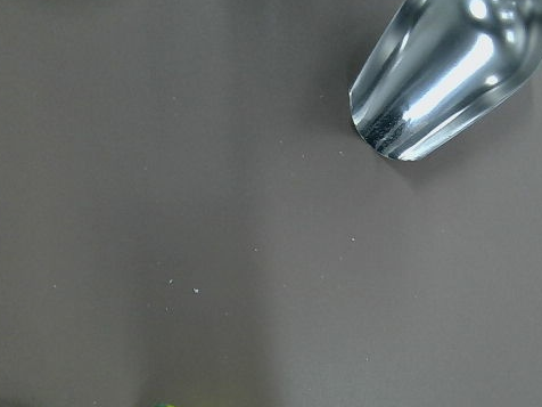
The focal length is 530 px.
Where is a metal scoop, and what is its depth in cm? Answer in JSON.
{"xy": [454, 57], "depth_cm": 35.7}
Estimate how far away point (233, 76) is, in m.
0.382
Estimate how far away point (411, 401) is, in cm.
38.0
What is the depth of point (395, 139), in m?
0.370
